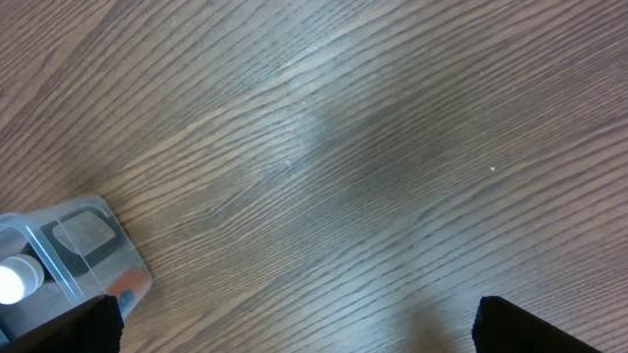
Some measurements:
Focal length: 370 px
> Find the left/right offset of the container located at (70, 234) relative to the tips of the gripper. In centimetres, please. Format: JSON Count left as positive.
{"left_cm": 18.0}
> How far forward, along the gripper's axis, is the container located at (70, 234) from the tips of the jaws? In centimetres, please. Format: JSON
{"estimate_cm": 18.0}
